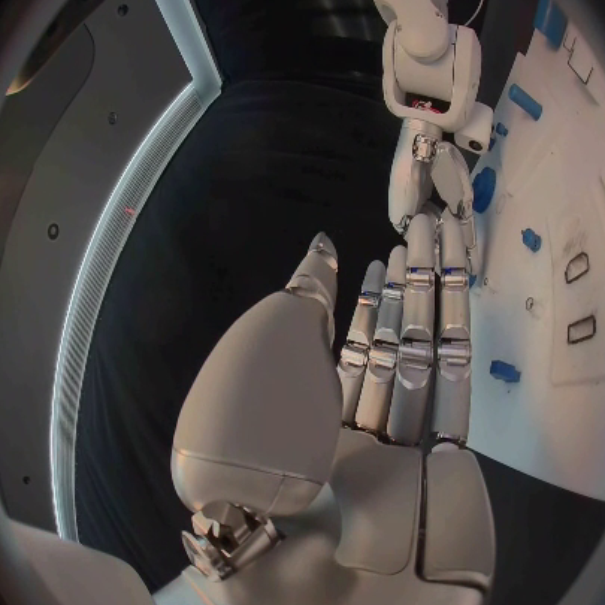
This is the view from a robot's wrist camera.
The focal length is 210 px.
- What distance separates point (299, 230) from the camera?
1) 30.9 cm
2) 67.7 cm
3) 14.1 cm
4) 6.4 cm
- 2
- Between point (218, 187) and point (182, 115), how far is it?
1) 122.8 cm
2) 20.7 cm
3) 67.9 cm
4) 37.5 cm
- 3
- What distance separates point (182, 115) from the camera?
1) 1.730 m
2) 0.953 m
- 2
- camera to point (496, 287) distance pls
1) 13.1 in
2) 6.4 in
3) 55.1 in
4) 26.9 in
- 2
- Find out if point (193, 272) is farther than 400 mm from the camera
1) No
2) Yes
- 2
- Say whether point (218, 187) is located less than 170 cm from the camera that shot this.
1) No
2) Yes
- 2
